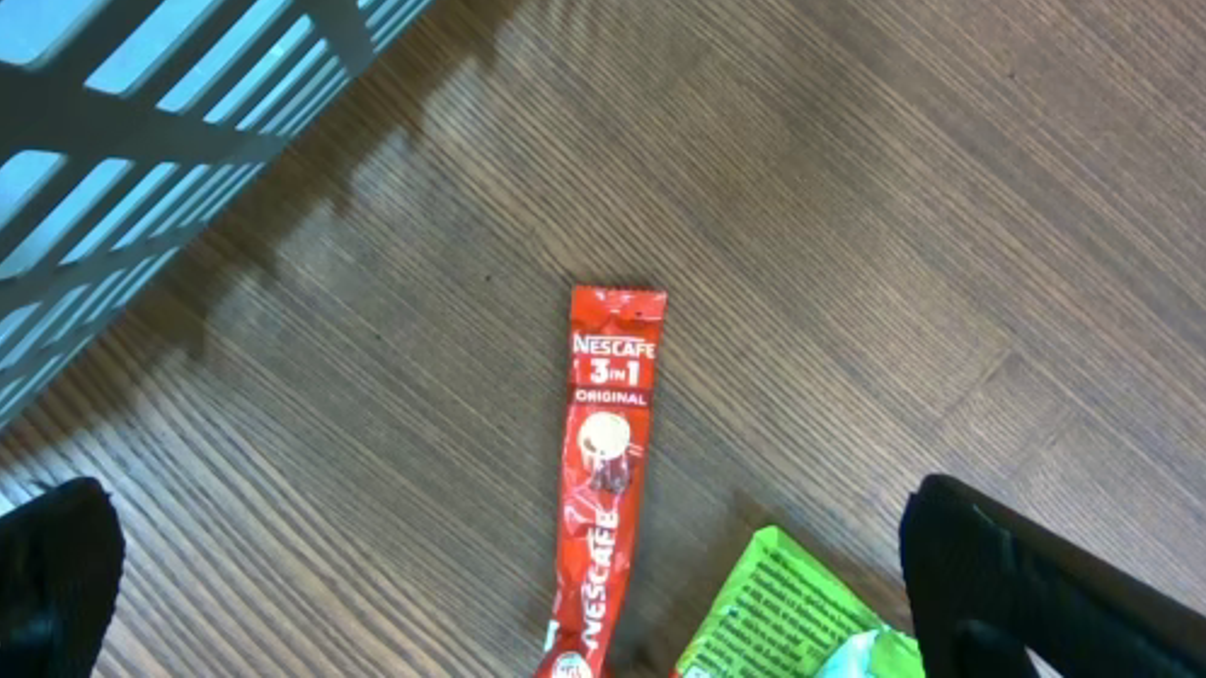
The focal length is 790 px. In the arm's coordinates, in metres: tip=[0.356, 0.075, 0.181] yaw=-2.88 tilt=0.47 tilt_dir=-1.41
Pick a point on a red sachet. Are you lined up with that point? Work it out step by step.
Red sachet: pixel (618, 315)
Going straight down, the gripper lands at: (487, 339)
Error right in the picture ≈ 0.047 m
Error up in the picture ≈ 0.010 m
Picture right, in the arm's axes = (cos(yaw), sin(yaw)) = (cos(-2.88), sin(-2.88)) = (-0.966, -0.259)
Picture up, in the arm's axes = (-sin(yaw), cos(yaw)) = (0.259, -0.966)
Move = error right · picture right + error up · picture up = 0.047 · (-0.966, -0.259) + 0.010 · (0.259, -0.966) = (-0.043, -0.022) m
Goal = tip + move = (0.356, 0.075) + (-0.043, -0.022) = (0.313, 0.053) m
Length of the move = √((-0.043)² + (-0.022)²) = 0.048 m
Lined up (within 0.02 m)? 0.048 ≥ 0.02, so no
